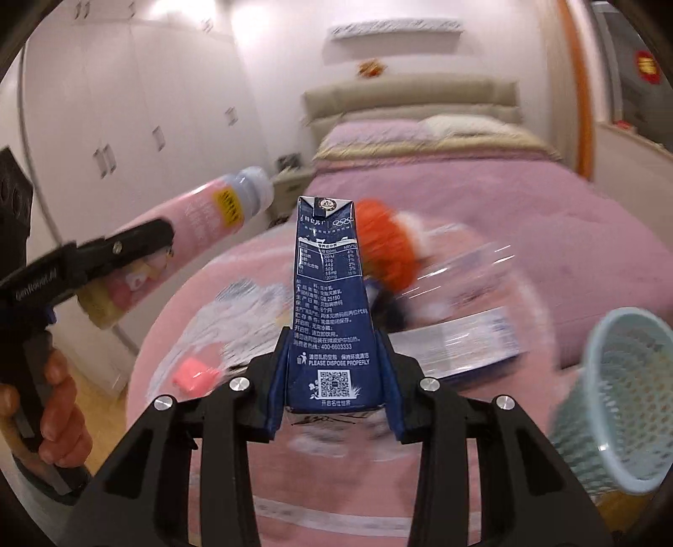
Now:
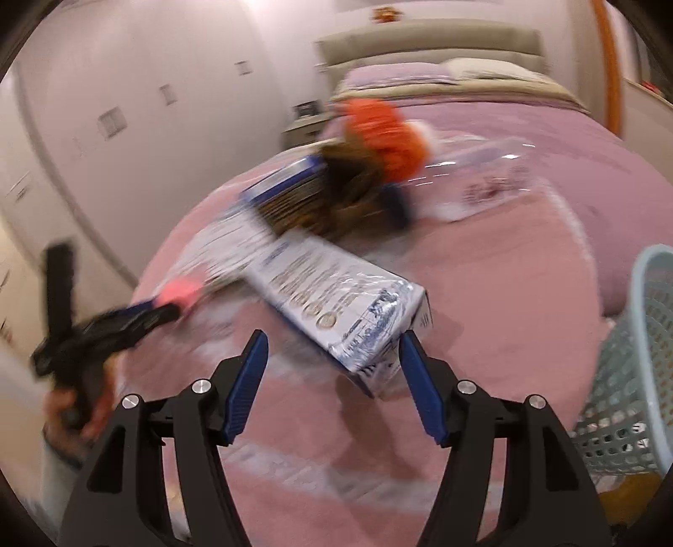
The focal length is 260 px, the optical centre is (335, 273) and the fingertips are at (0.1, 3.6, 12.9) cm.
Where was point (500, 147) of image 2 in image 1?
[483, 248]
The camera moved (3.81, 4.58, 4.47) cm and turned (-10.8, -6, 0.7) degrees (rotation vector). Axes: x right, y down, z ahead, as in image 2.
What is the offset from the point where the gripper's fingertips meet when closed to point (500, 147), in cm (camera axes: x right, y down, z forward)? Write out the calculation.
In image 1: (483, 248)
Lens distortion: too large to triangulate
Estimated depth ≈ 17.2 cm
Right of the camera ≈ 14.3 cm
Down from the camera ≈ -10.9 cm
From the fingertips = (right, down, depth) - fingertips = (14.3, -10.9, 17.2) - (0.1, 3.6, 12.9) = (14.2, -14.5, 4.3) cm
Is that point where the fingertips would close? no
